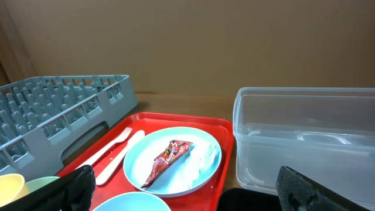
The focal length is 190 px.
Question: If the hand keeps moving straight where it points, how far until the fingertips are level with the white scrap @ (205, 157), in cm? Use a full sentence.
Answer: Ignoring sideways offset, the white scrap @ (205, 157) is ahead of the fingertips along the gripper's axis by 21.9cm.

Question: Is the white scrap @ (205, 157) right of the gripper or left of it? Use a full sentence.
Answer: To reach the white scrap @ (205, 157), the hand has to go right.

